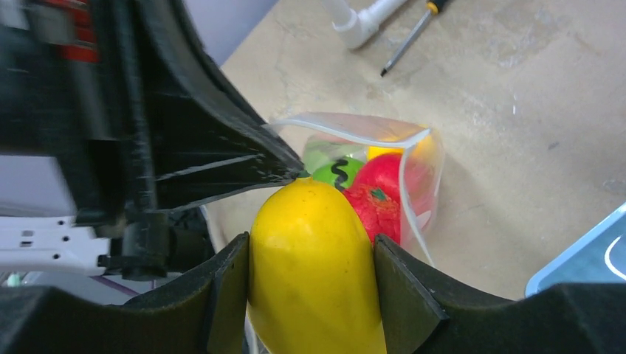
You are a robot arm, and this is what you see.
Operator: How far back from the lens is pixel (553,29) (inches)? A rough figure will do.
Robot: Pixel (553,29) sits about 13in away.
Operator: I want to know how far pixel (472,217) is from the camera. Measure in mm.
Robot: Close to 330mm.
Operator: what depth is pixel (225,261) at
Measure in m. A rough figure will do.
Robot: Somewhere near 0.10m.
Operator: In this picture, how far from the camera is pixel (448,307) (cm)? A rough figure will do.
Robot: Somewhere near 6cm.
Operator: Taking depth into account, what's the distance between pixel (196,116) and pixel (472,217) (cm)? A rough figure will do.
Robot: About 30cm.
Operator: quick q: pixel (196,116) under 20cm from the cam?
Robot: Yes.
